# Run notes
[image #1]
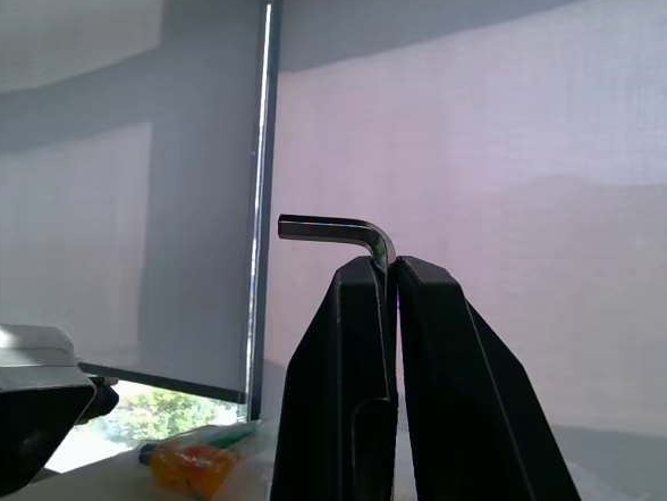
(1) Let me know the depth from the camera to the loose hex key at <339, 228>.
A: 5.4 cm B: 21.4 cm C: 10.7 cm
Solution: C
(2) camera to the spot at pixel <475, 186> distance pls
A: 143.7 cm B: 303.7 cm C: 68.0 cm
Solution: C
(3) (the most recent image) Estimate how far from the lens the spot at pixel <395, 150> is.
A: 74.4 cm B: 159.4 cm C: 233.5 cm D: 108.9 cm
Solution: A
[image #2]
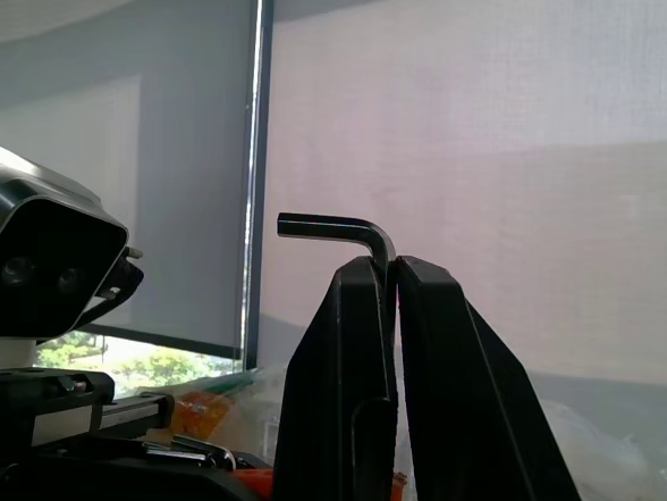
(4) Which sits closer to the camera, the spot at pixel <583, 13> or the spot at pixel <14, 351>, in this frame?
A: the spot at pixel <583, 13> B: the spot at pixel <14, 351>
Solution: B
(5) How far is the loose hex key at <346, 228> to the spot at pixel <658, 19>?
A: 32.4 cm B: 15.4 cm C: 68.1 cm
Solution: C
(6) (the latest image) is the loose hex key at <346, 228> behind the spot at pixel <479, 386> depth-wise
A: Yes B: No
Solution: A
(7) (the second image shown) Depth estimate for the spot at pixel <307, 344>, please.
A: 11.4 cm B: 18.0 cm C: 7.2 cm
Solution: C
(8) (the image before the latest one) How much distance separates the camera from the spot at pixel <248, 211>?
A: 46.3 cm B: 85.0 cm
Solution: B
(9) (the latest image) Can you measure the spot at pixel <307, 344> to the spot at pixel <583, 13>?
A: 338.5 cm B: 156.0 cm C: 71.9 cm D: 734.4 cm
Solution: C
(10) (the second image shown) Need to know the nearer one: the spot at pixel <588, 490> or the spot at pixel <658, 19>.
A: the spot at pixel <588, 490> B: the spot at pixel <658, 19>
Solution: A
